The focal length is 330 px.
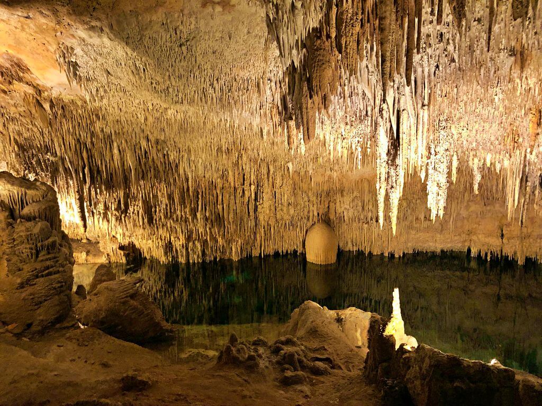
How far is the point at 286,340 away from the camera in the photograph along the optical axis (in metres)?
4.20

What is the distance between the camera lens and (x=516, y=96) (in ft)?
17.7

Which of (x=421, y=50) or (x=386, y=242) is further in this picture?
(x=386, y=242)

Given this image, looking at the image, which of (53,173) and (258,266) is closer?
(53,173)

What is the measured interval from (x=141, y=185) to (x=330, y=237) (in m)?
6.38

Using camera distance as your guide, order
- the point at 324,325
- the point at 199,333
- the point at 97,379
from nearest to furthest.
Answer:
the point at 97,379 < the point at 324,325 < the point at 199,333

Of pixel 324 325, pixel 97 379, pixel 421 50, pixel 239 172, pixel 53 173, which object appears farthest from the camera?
pixel 239 172

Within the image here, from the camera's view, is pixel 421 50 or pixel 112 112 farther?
pixel 112 112

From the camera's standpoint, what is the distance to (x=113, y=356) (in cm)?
427

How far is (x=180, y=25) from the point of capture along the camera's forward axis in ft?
12.1

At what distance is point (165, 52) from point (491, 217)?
36.3 feet

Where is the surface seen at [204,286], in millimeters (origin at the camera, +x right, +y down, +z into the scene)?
(-1921, 2411, 9469)

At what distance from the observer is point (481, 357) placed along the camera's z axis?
5988 mm

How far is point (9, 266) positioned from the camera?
4.14m

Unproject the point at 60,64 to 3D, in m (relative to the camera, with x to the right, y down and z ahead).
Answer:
(-3.01, -1.99, 4.68)

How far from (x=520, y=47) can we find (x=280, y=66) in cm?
295

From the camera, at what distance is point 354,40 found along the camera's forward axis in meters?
3.46

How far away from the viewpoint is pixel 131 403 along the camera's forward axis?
2.57 metres

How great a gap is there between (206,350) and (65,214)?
641 cm

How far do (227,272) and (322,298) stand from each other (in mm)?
3213

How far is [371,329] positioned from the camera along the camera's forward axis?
12.1ft

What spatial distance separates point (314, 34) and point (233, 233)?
800cm

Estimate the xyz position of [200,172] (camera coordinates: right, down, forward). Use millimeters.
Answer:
(-2059, -887, 9539)
